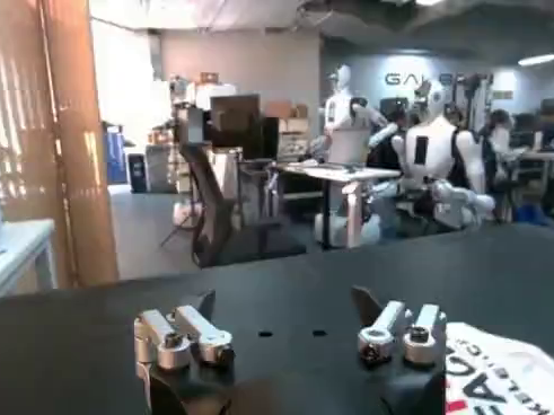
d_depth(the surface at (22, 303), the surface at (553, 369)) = 8.0in.
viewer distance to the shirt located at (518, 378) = 13.1in.
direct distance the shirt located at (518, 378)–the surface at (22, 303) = 25.0in.
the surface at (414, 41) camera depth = 244.2in.
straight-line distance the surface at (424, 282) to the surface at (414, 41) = 261.3in.
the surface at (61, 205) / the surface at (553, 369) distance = 99.5in.
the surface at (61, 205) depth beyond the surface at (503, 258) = 64.0in.
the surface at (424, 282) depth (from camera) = 23.0in.
